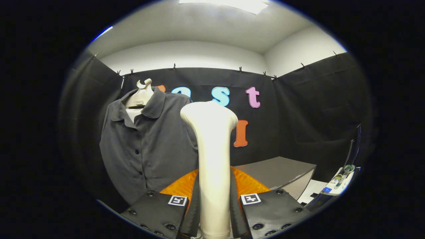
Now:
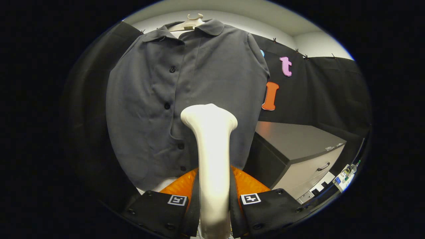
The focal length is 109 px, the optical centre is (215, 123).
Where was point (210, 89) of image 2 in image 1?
[161, 164]
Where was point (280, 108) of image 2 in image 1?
[252, 142]
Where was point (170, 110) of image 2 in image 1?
[142, 175]
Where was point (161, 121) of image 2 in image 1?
[140, 180]
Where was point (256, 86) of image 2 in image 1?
[189, 160]
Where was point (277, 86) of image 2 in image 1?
[246, 122]
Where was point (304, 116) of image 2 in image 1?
[281, 140]
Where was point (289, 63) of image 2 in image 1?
[257, 93]
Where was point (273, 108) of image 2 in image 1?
[245, 143]
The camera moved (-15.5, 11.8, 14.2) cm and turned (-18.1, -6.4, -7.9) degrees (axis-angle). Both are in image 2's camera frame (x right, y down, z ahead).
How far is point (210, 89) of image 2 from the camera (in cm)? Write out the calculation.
Match in image 1: (161, 164)
Lens distortion: too large to triangulate
Depth ≈ 23.6 cm
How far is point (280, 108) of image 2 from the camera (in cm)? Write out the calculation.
Match in image 1: (252, 142)
Lens distortion: too large to triangulate
Depth ≈ 103.1 cm
